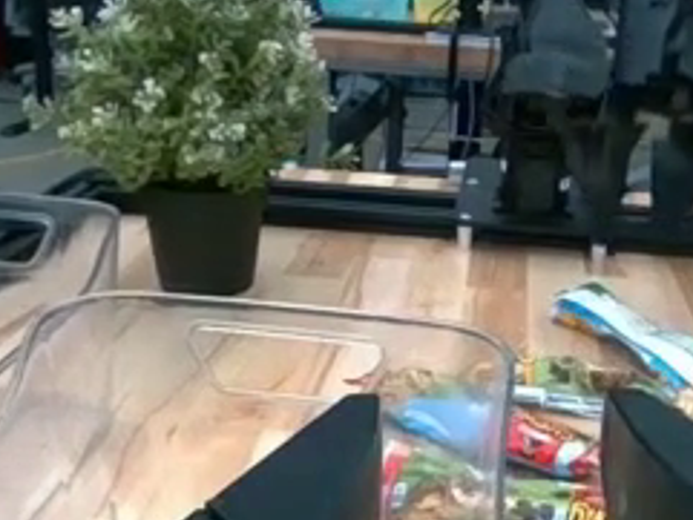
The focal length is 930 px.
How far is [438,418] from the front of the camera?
45.2cm

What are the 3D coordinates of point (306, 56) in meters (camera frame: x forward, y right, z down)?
(0.592, -0.024, -0.128)

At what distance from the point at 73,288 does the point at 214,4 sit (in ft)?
0.72

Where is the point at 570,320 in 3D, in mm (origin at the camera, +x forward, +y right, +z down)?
(591, 145, 39)

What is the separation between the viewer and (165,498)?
0.41m

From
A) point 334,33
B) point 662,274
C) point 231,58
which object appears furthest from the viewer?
point 334,33

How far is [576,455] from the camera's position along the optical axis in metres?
0.41

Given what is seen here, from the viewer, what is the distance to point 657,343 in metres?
0.53

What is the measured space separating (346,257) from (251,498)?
635mm

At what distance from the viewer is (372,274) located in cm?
67.9

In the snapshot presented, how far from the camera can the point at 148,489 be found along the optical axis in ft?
1.37

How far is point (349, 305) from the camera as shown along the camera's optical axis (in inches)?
24.62

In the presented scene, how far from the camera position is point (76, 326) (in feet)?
1.93

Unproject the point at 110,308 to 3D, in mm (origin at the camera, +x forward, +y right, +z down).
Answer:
(613, -150, 32)

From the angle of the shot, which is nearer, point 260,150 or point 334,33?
point 260,150

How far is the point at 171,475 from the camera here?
0.43 metres

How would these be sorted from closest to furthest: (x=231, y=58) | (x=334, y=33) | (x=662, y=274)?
(x=231, y=58)
(x=662, y=274)
(x=334, y=33)

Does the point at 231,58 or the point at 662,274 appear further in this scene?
the point at 662,274

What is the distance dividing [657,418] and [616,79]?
453mm

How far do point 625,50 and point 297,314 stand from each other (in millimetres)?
258

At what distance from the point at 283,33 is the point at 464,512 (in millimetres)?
322

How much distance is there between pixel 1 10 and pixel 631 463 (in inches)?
192.29
